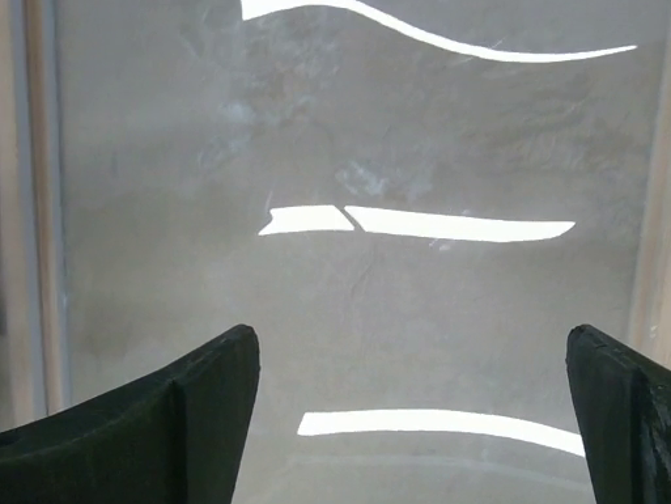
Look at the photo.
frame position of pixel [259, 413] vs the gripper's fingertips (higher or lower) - lower
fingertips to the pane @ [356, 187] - 12.6 cm
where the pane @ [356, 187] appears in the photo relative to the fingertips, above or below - above
